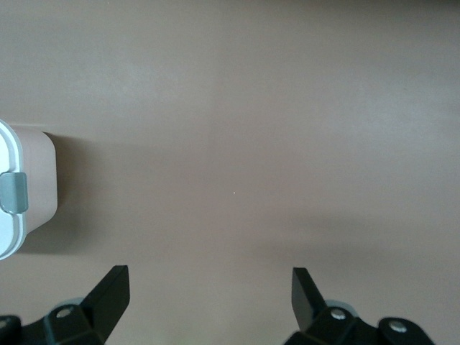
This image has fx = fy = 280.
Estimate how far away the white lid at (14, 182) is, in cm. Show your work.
True size ≈ 19.5 cm
Endpoints: (14, 131), (14, 252)
Size in the image = 252 - 131 = 121 px
Depth = focal length × true size / size in the image = 280 × 19.5 / 121 = 45.1 cm
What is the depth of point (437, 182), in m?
0.592
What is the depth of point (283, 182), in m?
0.589
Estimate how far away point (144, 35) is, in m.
0.552
